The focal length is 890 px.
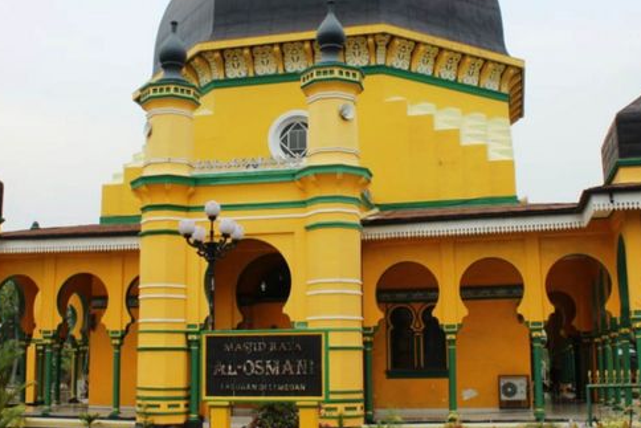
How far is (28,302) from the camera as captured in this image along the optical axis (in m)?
23.0

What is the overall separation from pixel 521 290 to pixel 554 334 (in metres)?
4.58

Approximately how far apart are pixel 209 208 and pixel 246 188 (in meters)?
4.52

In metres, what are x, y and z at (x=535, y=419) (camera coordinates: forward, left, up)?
(16.58, -3.93, -3.75)

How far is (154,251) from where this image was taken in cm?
1681

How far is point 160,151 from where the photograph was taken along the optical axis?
17.0 metres

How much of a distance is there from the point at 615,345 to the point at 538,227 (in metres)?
2.75

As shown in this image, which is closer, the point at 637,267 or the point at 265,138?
the point at 637,267

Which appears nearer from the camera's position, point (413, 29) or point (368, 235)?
point (368, 235)

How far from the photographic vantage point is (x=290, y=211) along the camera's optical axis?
16719 mm

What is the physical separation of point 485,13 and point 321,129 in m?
8.38

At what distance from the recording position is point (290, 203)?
16729 millimetres

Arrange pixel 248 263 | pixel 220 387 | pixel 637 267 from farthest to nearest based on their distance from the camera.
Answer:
pixel 248 263 > pixel 637 267 > pixel 220 387

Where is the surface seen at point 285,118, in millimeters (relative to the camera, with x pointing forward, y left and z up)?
(20807, 824, 2239)

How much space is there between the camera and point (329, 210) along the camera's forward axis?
16149mm

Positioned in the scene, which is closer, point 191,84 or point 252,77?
point 191,84

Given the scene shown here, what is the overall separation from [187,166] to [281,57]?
500cm

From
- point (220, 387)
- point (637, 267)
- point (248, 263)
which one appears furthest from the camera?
point (248, 263)

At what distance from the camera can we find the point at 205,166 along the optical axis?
17.3 m

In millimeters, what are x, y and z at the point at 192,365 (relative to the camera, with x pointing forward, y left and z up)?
(16868, 2419, -2853)

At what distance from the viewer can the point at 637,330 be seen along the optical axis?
15.4m

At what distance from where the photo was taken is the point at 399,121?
20326mm

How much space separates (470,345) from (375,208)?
12.0 ft
